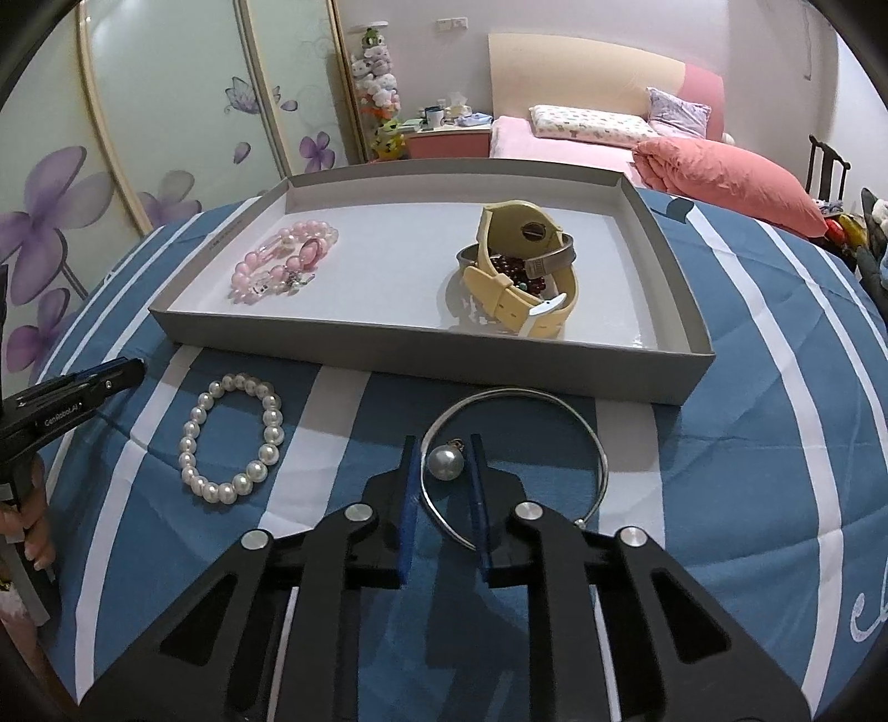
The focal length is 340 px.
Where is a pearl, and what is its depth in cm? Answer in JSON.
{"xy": [445, 462], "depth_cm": 11.8}
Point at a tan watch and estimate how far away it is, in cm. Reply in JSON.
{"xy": [516, 229], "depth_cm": 17.9}
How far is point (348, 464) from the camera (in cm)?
13.0
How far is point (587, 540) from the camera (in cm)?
6.9
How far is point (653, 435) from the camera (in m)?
0.122
